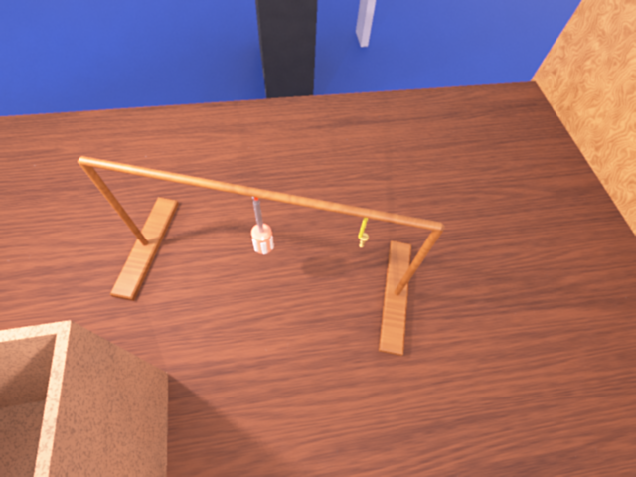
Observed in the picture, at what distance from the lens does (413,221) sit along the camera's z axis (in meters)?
0.346

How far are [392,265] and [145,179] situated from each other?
40.7cm

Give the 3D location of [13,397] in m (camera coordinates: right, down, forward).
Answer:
(-0.317, 0.165, 0.384)

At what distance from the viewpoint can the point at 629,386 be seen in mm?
466

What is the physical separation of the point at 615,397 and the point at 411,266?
313 millimetres

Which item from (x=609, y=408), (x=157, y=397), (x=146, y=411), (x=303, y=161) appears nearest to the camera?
(x=146, y=411)

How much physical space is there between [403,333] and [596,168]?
470mm

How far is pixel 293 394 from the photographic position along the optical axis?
1.454 ft

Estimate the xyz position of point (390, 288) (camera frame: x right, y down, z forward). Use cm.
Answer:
(9.8, 6.8, 50.3)

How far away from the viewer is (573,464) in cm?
42.1

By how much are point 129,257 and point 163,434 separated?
23.2cm

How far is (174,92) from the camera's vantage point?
5.089ft

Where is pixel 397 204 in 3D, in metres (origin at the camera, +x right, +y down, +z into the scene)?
(0.127, -0.055, 0.586)

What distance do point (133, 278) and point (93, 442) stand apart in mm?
260

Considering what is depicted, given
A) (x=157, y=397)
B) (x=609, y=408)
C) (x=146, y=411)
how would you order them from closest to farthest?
(x=146, y=411) → (x=157, y=397) → (x=609, y=408)

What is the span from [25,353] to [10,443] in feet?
0.728

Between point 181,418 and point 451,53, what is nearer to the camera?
point 181,418

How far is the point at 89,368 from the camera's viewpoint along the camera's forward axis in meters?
0.272

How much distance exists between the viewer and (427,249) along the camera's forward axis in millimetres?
381

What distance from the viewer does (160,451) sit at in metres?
0.389

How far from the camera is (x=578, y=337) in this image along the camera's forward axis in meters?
0.494

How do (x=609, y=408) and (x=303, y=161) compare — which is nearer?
(x=609, y=408)

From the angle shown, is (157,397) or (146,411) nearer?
(146,411)
